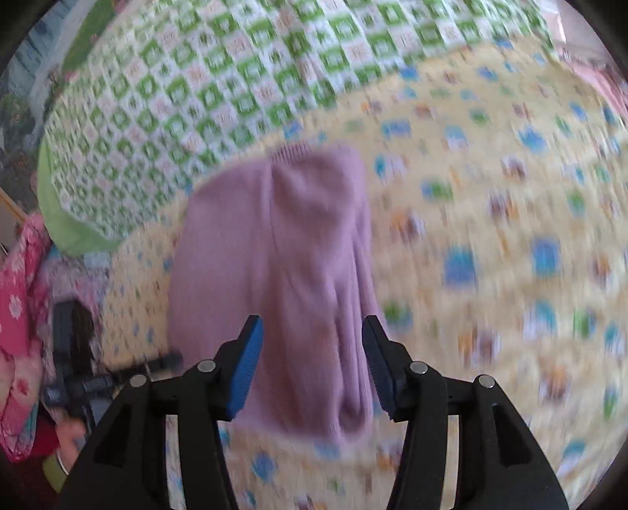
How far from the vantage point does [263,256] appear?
0.21 meters

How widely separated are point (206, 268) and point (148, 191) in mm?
347

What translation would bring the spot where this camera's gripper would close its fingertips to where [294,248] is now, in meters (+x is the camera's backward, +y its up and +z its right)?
(-0.064, 0.046, -0.014)

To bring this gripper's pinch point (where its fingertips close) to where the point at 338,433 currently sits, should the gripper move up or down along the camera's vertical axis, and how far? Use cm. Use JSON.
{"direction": "down", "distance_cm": 8.7}

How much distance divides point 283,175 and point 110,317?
2.044 feet

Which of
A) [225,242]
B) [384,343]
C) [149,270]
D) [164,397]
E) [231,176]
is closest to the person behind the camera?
[164,397]

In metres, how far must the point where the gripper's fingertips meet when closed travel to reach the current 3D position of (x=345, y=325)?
0.04

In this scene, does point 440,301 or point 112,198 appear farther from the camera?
point 112,198

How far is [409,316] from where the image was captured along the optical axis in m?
0.18

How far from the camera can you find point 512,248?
0.14m

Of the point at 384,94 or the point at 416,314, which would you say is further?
the point at 384,94

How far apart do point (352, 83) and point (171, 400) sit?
39.8cm

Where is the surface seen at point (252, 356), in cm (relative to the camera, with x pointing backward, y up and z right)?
(-9.7, -4.2, -2.5)

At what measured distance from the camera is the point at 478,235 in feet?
0.55

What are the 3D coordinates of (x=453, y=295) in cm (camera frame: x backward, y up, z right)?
(-16.2, -2.7, 10.9)

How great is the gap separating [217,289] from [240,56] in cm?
32.6

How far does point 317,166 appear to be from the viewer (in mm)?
222

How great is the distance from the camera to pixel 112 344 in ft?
1.42

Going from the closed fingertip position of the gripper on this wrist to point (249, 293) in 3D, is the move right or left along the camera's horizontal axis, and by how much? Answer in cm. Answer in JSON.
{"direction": "left", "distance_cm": 5.4}

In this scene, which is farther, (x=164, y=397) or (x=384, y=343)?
(x=384, y=343)

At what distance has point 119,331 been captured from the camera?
0.43 meters

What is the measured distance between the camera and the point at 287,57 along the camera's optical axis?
0.26 metres

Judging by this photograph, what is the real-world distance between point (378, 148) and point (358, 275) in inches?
5.91

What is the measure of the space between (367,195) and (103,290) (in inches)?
30.02

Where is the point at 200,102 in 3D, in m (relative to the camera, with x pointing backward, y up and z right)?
(-0.294, 0.249, -0.175)

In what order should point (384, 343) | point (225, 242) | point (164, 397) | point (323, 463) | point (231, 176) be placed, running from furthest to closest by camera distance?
point (231, 176)
point (225, 242)
point (323, 463)
point (384, 343)
point (164, 397)

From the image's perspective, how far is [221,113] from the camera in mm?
320
